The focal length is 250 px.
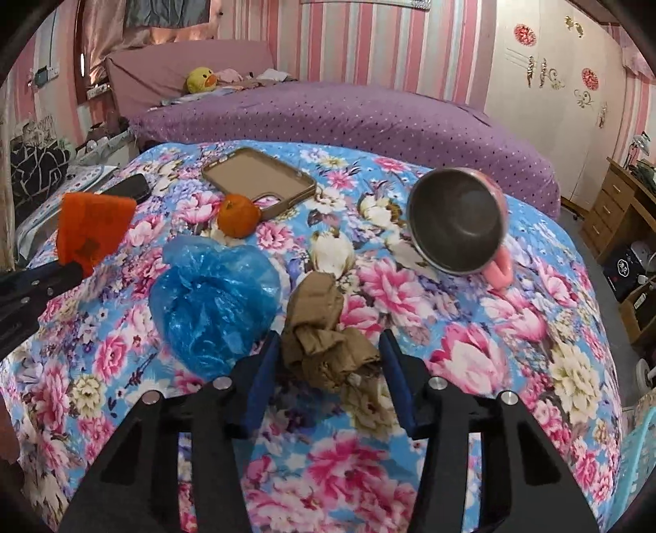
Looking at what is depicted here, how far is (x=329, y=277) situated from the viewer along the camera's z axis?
11.1 centimetres

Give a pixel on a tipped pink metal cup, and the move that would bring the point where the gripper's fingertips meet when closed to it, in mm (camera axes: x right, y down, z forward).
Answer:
[458, 226], offset (101, -70, 49)

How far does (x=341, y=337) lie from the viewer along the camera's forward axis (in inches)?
3.78

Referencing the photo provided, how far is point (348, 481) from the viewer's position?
0.272 ft

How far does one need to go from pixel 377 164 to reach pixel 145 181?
0.966 feet

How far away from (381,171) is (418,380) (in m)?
0.236

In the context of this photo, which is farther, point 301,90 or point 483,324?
point 301,90

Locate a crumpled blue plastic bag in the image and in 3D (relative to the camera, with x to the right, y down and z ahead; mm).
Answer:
(213,299), at (-51, 13, 104)

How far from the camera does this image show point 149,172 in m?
0.287

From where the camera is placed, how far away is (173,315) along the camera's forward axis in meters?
0.099

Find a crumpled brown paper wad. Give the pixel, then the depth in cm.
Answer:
(323, 335), 9.5 cm

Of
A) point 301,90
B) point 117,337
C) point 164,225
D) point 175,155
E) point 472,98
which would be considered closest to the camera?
point 117,337

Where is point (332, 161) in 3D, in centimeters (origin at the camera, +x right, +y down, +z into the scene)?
(0.5, -12.5, 27.4)

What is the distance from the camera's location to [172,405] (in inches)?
2.52

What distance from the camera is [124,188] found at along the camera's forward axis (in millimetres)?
239

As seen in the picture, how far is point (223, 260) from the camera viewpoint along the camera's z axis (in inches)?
4.98

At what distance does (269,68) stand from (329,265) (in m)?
2.965

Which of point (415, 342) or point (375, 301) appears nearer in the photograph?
point (415, 342)

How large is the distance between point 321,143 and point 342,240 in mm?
733

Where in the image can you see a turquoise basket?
[639,458]

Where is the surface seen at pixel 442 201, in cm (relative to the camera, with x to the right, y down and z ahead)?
(8.6, -5.1, 17.3)
